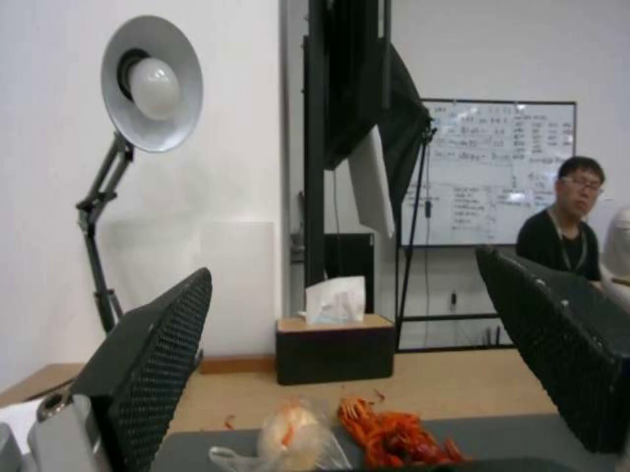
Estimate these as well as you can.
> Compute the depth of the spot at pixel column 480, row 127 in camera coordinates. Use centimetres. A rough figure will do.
259 centimetres
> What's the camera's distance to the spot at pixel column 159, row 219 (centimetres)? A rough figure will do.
68 centimetres
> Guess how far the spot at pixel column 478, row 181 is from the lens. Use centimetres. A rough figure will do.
259 centimetres
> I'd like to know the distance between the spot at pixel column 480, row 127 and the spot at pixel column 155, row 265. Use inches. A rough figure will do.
104 inches
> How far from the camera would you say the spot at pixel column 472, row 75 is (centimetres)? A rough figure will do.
263 centimetres
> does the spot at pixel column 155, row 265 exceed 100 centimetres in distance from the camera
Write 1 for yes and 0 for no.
0
